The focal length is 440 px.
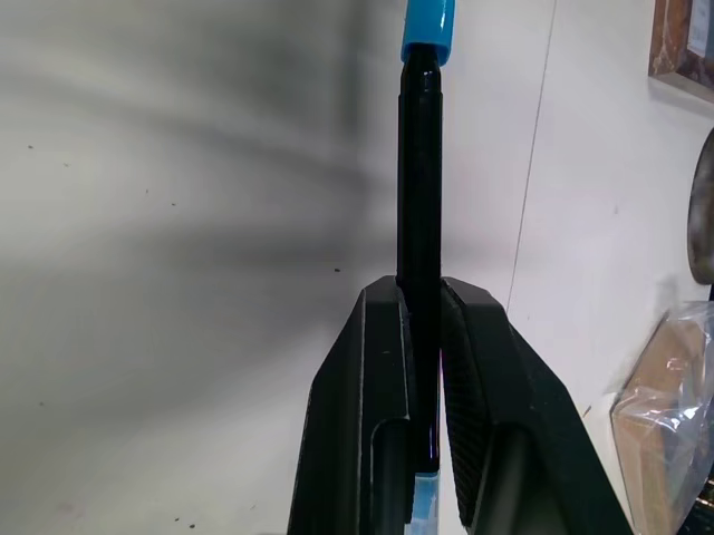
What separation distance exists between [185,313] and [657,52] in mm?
400

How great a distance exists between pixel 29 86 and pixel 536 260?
0.779ft

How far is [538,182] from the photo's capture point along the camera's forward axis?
245mm

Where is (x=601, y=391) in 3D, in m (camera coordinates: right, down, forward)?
(0.194, 0.096, 0.339)

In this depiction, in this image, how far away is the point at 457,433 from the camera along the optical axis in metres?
0.073

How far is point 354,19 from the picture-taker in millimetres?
146

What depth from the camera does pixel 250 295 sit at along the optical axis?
13.2cm

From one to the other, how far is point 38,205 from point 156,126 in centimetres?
3.3

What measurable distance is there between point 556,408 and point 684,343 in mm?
389

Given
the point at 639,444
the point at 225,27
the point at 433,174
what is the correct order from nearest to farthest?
the point at 433,174 → the point at 225,27 → the point at 639,444

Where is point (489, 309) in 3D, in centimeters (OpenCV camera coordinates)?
(2.5, 0.8, 7.9)

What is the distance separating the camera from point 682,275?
450 millimetres

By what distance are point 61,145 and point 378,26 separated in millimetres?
108

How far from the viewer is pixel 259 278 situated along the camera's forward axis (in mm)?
134

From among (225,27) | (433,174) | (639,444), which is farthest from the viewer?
(639,444)

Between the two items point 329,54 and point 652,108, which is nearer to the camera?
point 329,54

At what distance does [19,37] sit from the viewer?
0.092 m

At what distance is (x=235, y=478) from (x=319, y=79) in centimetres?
12.8

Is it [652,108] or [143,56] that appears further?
[652,108]

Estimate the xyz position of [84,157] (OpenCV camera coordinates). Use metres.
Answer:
(-0.062, -0.025, 0.101)

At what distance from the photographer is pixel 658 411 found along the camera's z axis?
1.062ft

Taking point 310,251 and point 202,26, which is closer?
point 202,26

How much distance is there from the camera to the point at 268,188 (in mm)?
133
